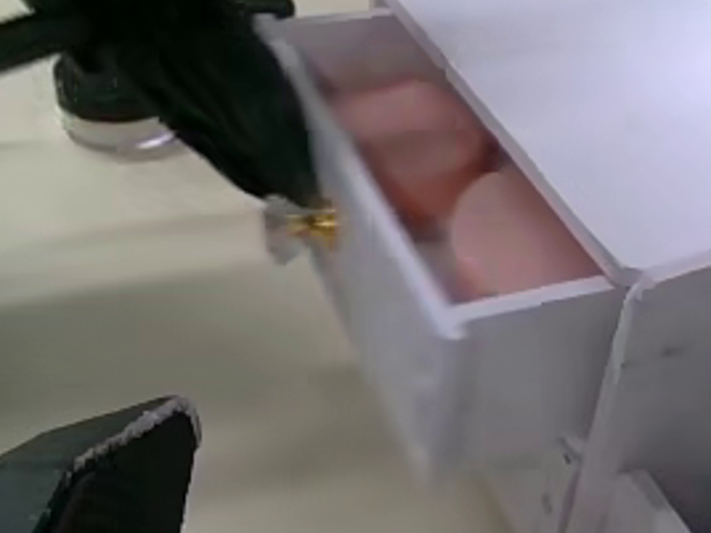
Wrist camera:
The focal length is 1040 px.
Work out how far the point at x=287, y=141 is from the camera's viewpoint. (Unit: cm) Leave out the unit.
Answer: 28.5
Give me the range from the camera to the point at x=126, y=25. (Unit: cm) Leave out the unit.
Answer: 28.8
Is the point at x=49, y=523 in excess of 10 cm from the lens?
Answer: no
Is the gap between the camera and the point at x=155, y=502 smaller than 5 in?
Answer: yes
